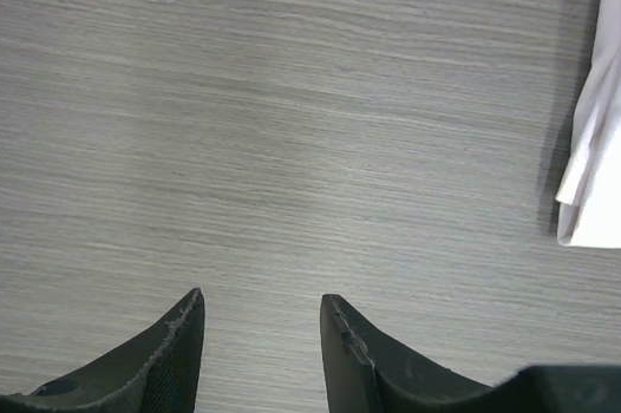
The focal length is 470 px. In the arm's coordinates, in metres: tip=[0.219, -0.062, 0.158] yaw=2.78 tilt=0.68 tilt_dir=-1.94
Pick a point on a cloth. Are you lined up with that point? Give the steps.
Cloth: at (603, 196)
Going straight down, the gripper lands at: (266, 230)
Gap right in the image ≈ 0.194 m
Gap up in the image ≈ 0.025 m
Image right, in the arm's axes = (cos(yaw), sin(yaw)) = (cos(2.78), sin(2.78)) = (-0.935, 0.354)
Image up, in the arm's axes = (-sin(yaw), cos(yaw)) = (-0.354, -0.935)
Move = gap right × image right + gap up × image up = 0.194 × (-0.935, 0.354) + 0.025 × (-0.354, -0.935) = (-0.190, 0.045) m
Target = tip + move = (0.219, -0.062) + (-0.190, 0.045) = (0.029, -0.017) m
Distance to move = √((-0.190)² + 0.045²) = 0.195 m
Lined up (within 0.02 m)? 0.195 ≥ 0.02, so no
